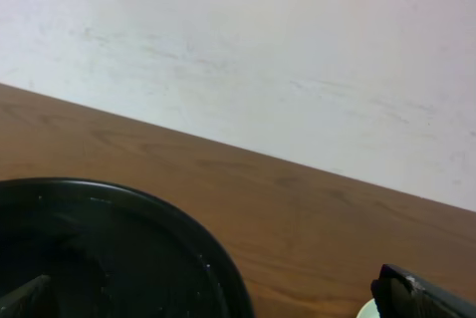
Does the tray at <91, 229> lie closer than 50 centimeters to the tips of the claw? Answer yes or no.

yes

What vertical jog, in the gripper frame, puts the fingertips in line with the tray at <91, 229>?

12.5 centimeters down

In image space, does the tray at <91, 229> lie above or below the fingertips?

above

